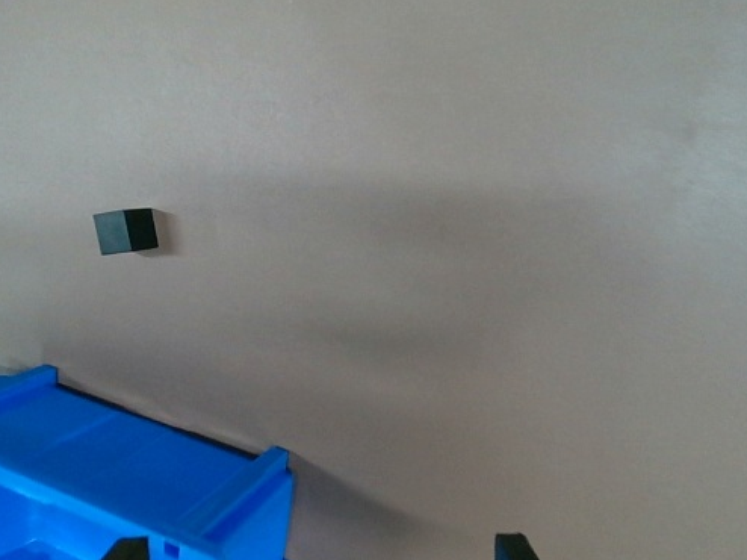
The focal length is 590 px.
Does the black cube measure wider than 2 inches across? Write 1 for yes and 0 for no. 0
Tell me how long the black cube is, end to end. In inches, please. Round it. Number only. 2
